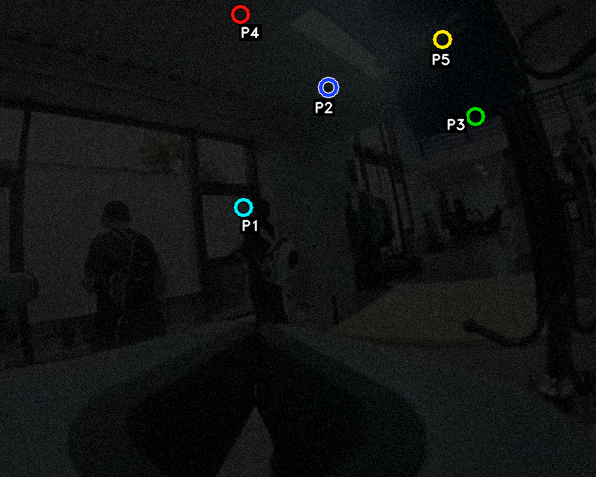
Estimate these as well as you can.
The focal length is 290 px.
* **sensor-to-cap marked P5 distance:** 0.24 m
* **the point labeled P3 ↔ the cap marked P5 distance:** 0.09 m
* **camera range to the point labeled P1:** 3.47 m
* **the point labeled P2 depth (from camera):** 2.39 m
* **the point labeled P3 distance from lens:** 0.27 m
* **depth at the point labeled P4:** 1.71 m
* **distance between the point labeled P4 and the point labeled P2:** 1.02 m
